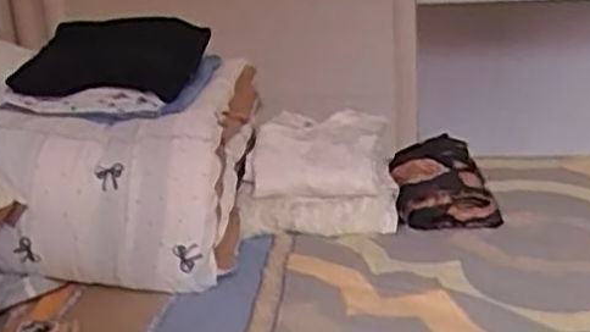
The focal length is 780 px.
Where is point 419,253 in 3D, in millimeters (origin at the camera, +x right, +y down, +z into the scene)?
(181, 127, 1135)

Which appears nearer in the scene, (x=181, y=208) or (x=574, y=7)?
(x=181, y=208)

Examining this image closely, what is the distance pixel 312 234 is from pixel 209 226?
8.12 inches

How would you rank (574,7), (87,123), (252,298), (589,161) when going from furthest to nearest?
(574,7) → (589,161) → (87,123) → (252,298)

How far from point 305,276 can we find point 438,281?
0.595ft

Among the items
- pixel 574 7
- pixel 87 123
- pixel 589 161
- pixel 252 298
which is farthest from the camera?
pixel 574 7

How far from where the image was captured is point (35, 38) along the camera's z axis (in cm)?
200.2

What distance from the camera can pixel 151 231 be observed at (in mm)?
1039

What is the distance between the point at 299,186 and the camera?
3.930 ft

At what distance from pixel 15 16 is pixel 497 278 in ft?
4.709

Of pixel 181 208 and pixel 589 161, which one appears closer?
pixel 181 208

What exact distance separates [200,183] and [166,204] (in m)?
0.052

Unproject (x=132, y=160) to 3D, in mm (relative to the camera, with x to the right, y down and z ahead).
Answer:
(-216, -7, 1049)

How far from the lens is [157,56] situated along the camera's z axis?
128.3 centimetres

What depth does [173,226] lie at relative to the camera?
3.393ft

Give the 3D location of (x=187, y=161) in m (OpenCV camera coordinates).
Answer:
(-0.143, -0.006, 1.043)

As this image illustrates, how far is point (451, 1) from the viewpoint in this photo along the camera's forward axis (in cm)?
198.7

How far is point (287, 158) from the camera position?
121.3 cm

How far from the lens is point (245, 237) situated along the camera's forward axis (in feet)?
3.930

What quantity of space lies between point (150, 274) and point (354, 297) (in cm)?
27.2

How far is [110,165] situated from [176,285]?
18.2 centimetres

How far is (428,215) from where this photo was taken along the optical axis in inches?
46.00
